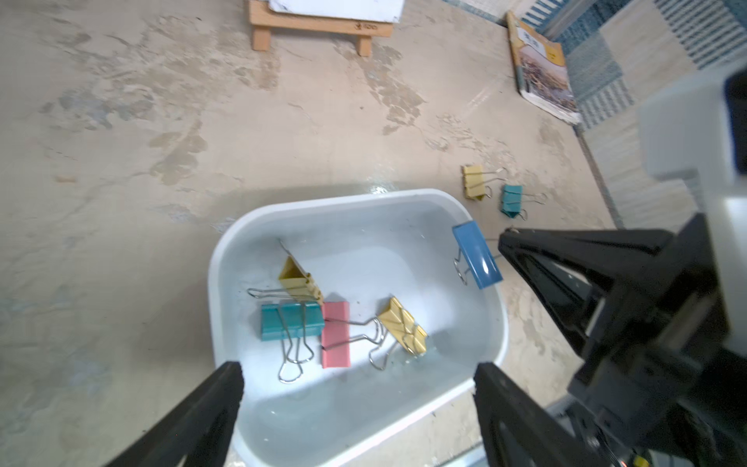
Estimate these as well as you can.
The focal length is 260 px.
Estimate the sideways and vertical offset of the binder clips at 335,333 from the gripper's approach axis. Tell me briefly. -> It's 2.2 cm to the left and 9.5 cm down.
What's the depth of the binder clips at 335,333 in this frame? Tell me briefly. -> The depth is 23.0 cm.
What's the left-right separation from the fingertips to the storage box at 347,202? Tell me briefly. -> Maybe 1.1 cm to the left.
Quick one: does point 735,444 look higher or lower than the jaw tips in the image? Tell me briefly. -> Point 735,444 is lower in the image.
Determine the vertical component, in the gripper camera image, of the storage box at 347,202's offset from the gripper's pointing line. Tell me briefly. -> Should be 0.8 cm up.
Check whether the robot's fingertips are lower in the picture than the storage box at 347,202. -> Yes.
